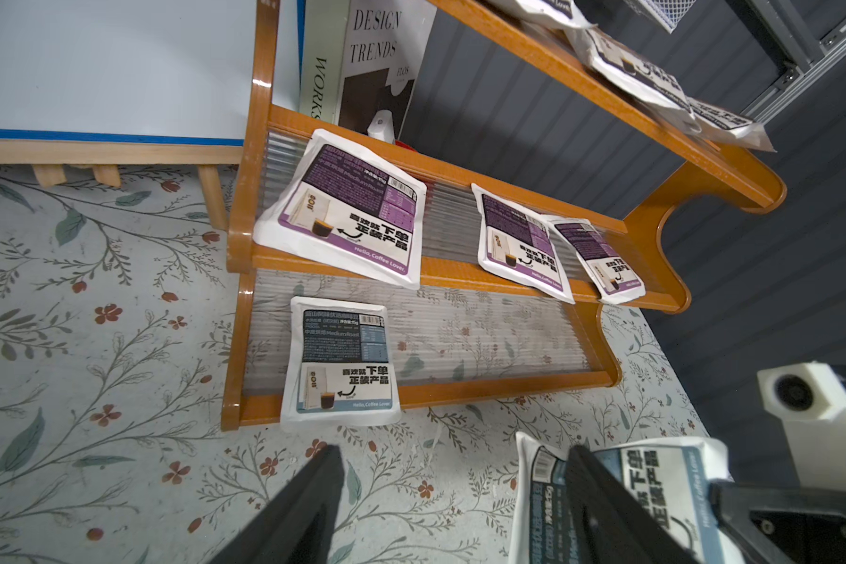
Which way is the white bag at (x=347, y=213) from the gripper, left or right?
Left!
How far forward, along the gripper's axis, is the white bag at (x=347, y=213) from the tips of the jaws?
About 144 mm.
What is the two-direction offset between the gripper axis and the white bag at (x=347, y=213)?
69 mm left; 31 mm up.
